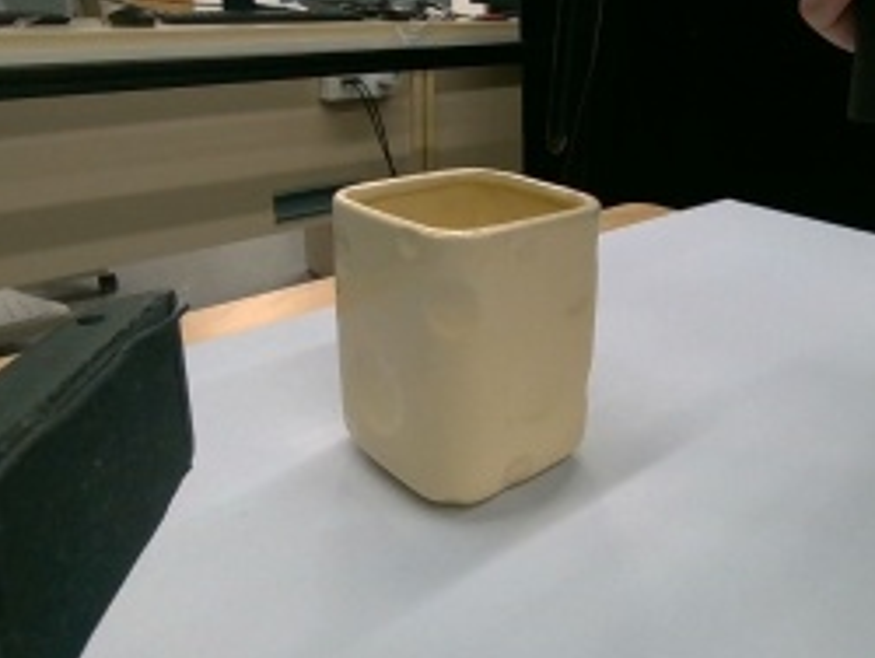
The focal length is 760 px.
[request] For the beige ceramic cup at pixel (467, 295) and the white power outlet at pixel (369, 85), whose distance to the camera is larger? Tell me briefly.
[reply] The white power outlet.
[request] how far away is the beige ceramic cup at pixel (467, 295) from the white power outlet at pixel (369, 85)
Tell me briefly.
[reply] My estimate is 55.1 inches.
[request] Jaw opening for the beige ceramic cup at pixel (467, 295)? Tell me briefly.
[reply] Looks like 3.8 inches.
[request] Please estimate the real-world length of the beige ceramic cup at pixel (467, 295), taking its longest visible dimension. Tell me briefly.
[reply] It's 5.4 inches long.
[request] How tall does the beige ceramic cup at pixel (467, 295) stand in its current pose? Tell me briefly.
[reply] Its top is 4.3 inches up.
